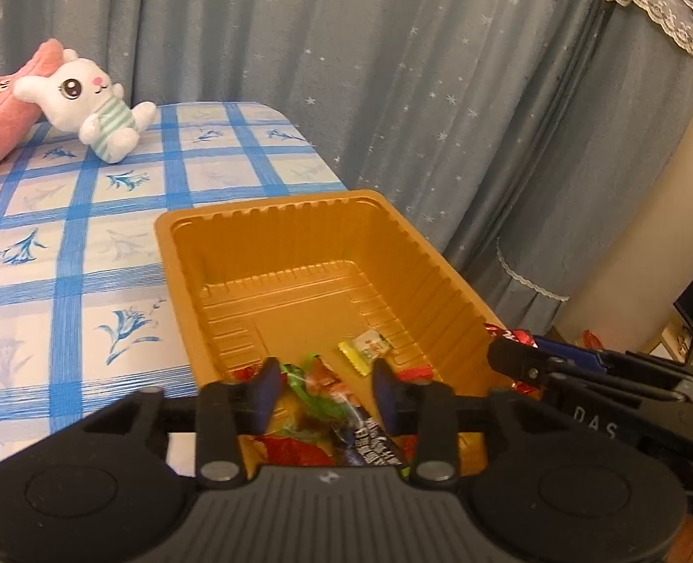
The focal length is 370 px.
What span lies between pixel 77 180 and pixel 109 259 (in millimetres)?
161

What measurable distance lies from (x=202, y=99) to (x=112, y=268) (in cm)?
47.0

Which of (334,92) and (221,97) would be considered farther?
(334,92)

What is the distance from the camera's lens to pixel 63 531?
1.35 inches

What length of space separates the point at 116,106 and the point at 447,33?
0.789 m

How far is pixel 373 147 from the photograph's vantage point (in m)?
0.986

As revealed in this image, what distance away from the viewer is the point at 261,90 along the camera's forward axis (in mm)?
682

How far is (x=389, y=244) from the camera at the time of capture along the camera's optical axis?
335 millimetres

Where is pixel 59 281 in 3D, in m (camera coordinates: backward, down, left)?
(-0.249, 0.001, 0.248)

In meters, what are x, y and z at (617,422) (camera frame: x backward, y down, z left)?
(-0.085, 0.043, -0.084)

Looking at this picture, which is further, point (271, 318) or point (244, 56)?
point (244, 56)

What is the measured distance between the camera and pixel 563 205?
3.131ft

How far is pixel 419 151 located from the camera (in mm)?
1005

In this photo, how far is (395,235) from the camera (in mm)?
329

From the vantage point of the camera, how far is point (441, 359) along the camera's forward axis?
29.4 centimetres

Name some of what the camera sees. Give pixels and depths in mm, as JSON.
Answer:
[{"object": "dark-wrapped snack", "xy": [372, 440], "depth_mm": 219}, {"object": "white plush rabbit", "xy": [91, 108], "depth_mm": 320}, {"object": "blue-checked tablecloth", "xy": [67, 260], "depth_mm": 265}, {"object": "orange plastic tray", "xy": [431, 280], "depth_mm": 300}]

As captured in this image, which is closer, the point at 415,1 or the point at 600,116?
the point at 415,1

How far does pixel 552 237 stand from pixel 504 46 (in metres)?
0.594
